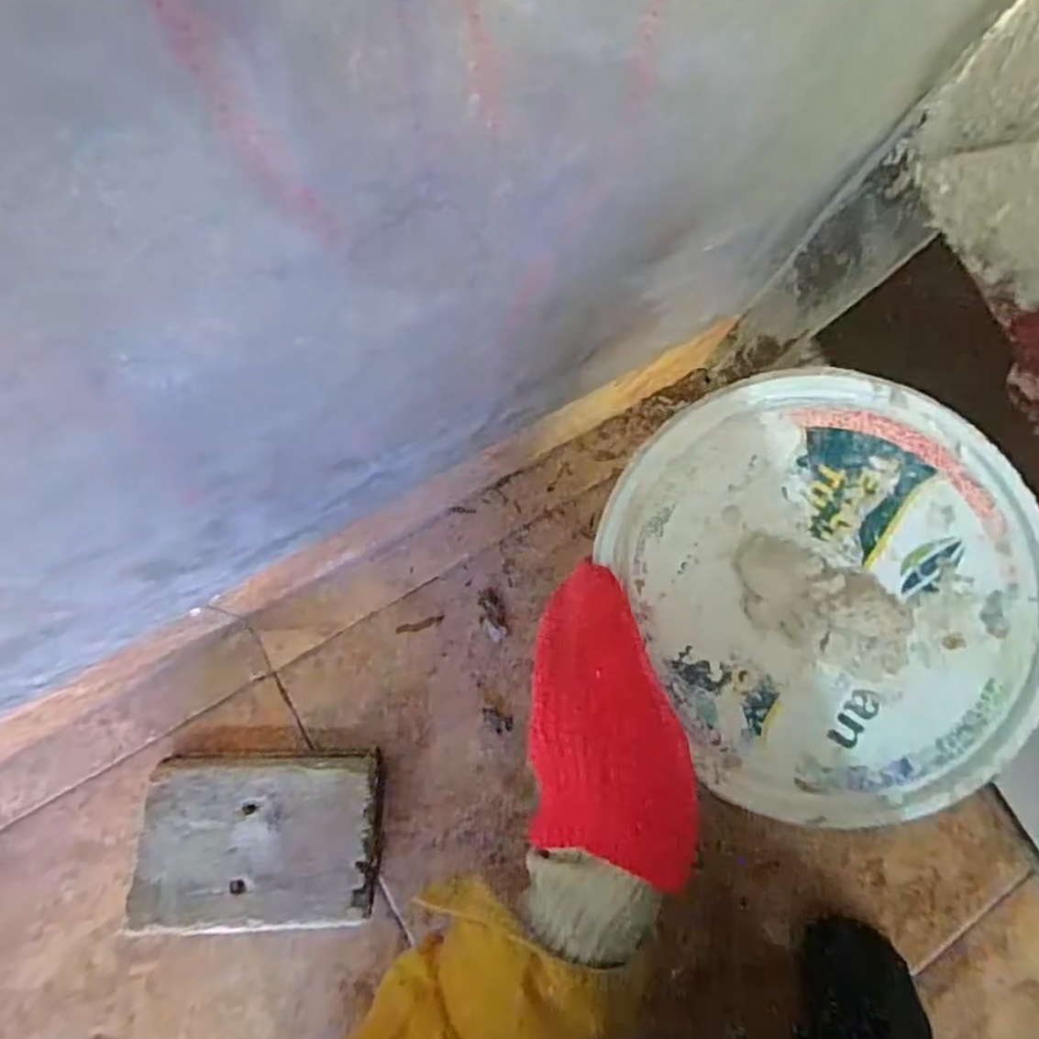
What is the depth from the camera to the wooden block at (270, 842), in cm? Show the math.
Opposite edges: (136, 847), (379, 845)
True size across the line of sight ≈ 14.9 cm
Apparent size = √((379 − 136)² + (847 − 845)²) = 243 px
Focal length ≈ 710 px
Depth = focal length × true size ÷ apparent size = 710 × 14.9 ÷ 243 = 43.5 cm
